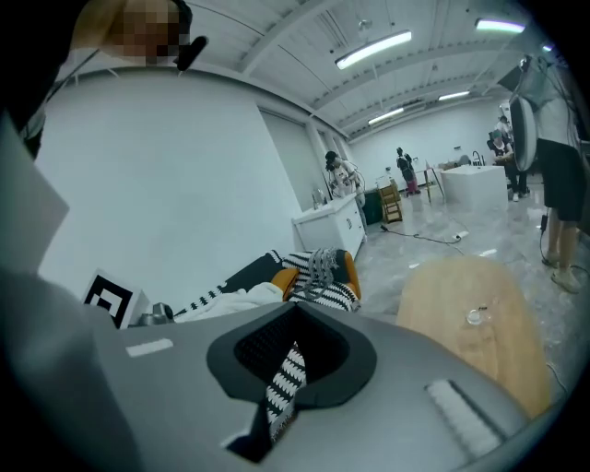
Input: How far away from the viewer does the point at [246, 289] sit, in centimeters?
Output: 87.4 centimeters from the camera.
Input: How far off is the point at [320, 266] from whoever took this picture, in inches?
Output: About 35.0 inches.
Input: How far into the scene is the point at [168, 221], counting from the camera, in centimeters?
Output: It's roughly 65.2 centimeters from the lens.
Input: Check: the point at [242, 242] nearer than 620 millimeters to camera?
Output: no
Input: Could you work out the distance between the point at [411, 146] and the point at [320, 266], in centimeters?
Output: About 513.5 centimeters apart.
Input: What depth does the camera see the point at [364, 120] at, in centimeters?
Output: Its depth is about 315.2 centimeters.
